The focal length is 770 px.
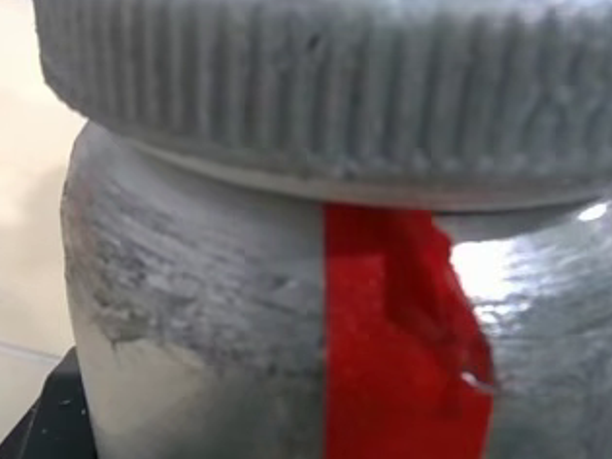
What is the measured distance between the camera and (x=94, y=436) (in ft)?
0.216

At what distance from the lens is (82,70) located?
5.4 centimetres

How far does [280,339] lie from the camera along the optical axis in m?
0.052

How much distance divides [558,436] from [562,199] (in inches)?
0.67

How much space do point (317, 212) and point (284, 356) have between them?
0.033 ft

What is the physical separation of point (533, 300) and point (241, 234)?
0.069ft

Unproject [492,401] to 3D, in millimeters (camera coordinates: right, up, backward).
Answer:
(13, -12, -54)

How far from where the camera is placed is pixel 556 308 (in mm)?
55

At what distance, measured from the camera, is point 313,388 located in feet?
0.172

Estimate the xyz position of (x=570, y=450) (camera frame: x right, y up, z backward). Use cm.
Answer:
(1.9, -1.6, -5.6)

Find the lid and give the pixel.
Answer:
(395, 30)

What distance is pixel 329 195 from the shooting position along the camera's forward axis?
0.052 m

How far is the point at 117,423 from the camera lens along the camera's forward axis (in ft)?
0.188

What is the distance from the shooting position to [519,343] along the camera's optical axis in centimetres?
5.4
